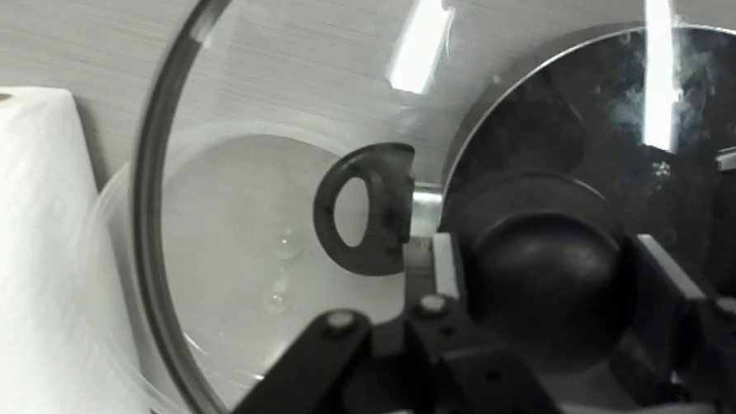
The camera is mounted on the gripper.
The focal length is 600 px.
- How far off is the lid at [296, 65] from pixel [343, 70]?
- About 1.3 inches apart.
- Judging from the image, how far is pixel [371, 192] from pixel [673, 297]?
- Looks like 9.1 inches.
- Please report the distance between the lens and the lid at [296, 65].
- 17.0 inches or so.
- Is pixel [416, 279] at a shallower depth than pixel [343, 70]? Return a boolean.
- True
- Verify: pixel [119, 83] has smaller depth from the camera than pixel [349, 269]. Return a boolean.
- False
